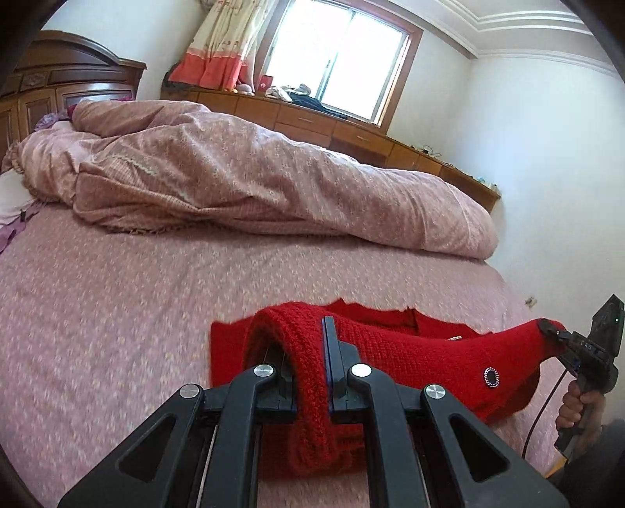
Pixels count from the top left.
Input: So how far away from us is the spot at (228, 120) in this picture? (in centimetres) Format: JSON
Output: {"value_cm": 45.4}
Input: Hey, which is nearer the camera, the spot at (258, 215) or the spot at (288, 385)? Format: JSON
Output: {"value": "spot at (288, 385)"}
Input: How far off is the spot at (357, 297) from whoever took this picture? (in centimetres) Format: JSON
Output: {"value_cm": 40.8}
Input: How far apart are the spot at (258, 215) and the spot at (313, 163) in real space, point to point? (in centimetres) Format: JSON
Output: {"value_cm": 14.7}
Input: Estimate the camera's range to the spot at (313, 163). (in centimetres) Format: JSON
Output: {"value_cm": 44.1}
